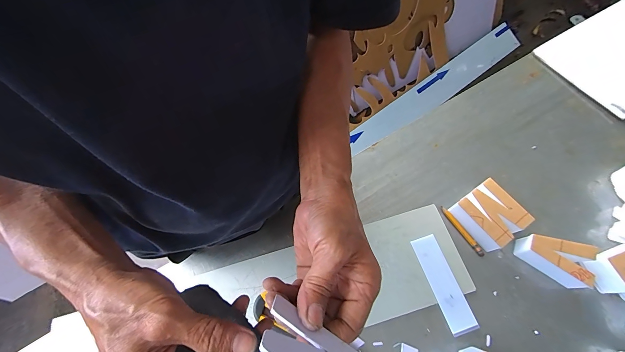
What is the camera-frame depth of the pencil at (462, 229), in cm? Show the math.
Opposite edges: (442, 207), (483, 255)
Real span across the view ≈ 10.0 cm
Span in the image = √((483 - 442)² + (255 - 207)²) = 63 px
Focal length ≈ 290 px
Distance from the camera = focal length · real span / span in the image = 290 · 10.0 / 63 = 46.0 cm
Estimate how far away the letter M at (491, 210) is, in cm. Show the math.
Opposite edges: (470, 192), (513, 239)
Real span across the view ≈ 9.8 cm
Span in the image = √((513 - 470)² + (239 - 192)²) = 64 px
Distance from the camera = focal length · real span / span in the image = 290 · 9.8 / 64 = 44.4 cm
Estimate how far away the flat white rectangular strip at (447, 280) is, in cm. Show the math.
Opposite edges: (421, 238), (467, 332)
Real span across the view ≈ 15.5 cm
Span in the image = √((467 - 421)² + (332 - 238)²) = 105 px
Distance from the camera = focal length · real span / span in the image = 290 · 15.5 / 105 = 42.8 cm
